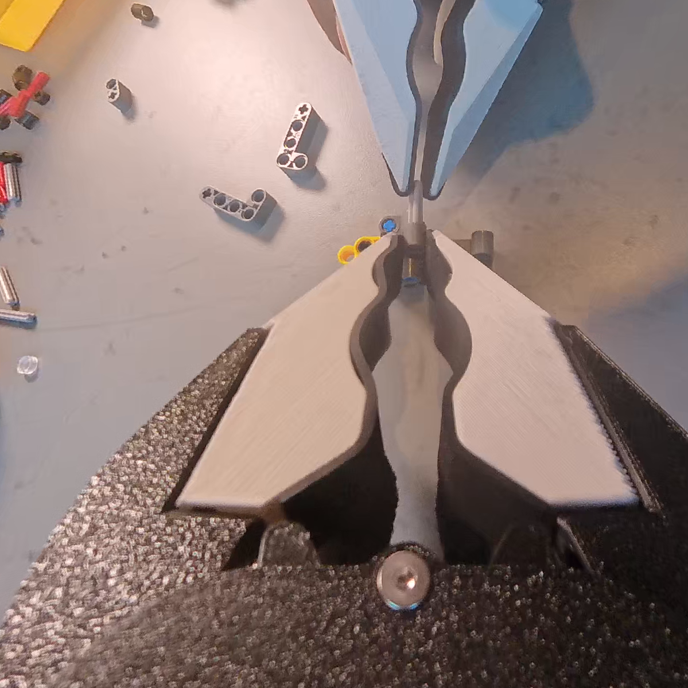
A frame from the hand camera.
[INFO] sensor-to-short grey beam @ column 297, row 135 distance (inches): 7.5
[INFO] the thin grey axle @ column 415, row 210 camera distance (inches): 5.7
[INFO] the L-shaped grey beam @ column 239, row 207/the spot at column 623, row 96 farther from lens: L-shaped grey beam @ column 239, row 207
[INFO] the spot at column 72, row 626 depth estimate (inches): 2.4
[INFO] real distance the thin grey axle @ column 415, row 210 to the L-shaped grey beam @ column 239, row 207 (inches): 3.3
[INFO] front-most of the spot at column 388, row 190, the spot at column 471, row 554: spot at column 471, row 554
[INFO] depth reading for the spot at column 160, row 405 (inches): 7.9
